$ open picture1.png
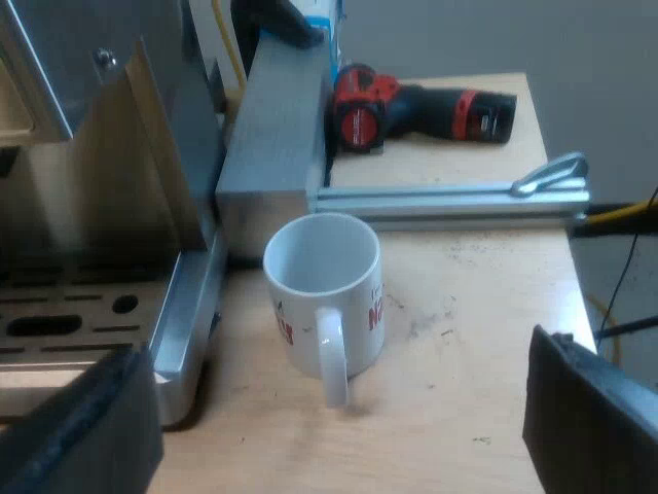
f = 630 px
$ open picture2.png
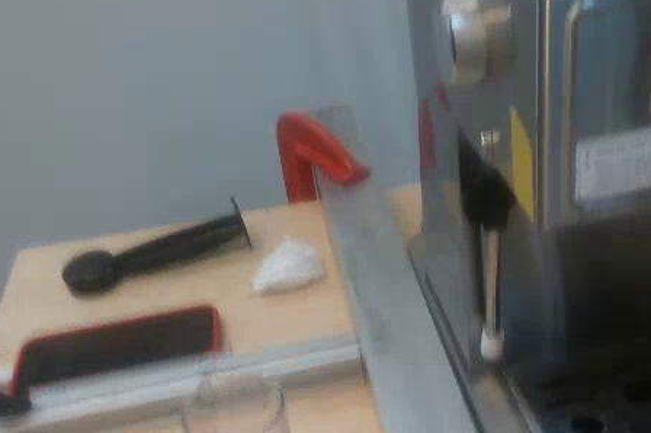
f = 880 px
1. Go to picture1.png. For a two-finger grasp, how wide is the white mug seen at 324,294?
Approximately 75 millimeters.
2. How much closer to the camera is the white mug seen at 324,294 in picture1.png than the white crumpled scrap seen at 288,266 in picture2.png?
319 millimeters.
